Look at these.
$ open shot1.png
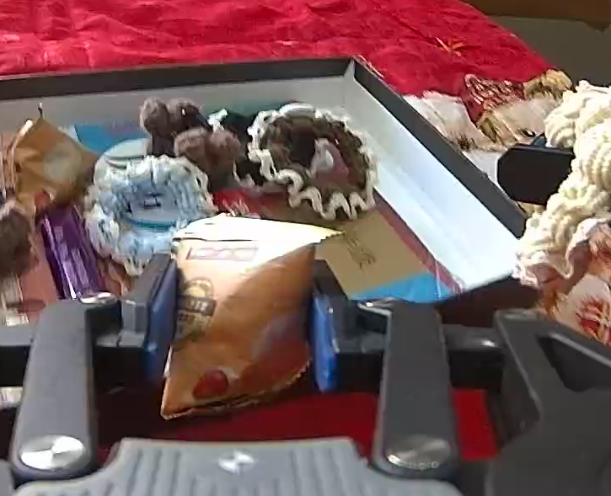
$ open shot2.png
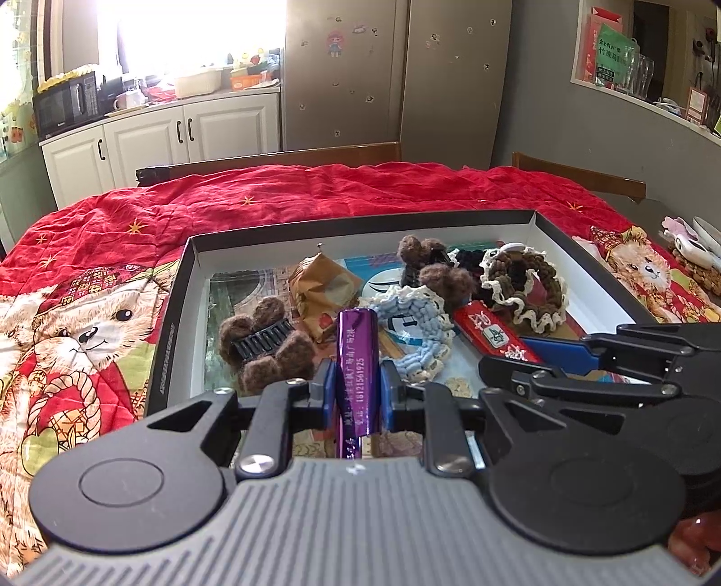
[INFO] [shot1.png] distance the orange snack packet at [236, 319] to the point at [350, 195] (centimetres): 21.6
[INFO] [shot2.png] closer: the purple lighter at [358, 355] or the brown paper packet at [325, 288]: purple lighter
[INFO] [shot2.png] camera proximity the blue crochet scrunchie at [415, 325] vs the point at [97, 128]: blue crochet scrunchie at [415, 325]
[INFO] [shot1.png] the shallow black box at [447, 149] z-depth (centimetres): 36.5
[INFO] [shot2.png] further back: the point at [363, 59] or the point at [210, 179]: point at [363, 59]
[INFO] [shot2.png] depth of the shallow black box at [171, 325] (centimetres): 17.0
